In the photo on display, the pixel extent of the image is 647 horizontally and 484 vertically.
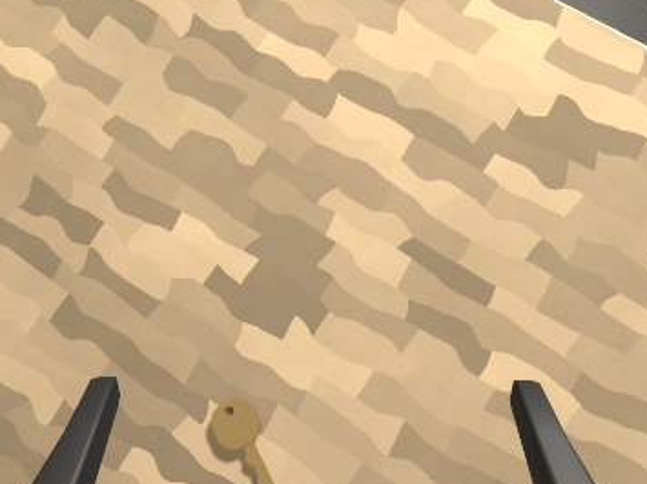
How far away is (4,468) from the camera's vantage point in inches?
12.46

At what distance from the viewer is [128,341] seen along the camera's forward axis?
318 mm

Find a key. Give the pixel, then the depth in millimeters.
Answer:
[243, 435], 306 millimeters

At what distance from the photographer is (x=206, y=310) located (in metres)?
0.316

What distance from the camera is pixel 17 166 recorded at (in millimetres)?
332

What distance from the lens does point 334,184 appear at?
318 millimetres

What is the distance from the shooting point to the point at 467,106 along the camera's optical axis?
0.316 m

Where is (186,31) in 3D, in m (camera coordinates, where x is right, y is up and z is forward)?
(-0.065, 0.100, 0.333)

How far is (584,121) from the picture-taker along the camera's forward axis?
311 mm

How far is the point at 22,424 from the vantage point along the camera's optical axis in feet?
1.043

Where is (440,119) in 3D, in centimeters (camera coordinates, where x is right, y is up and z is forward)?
(5.2, 5.5, 31.7)
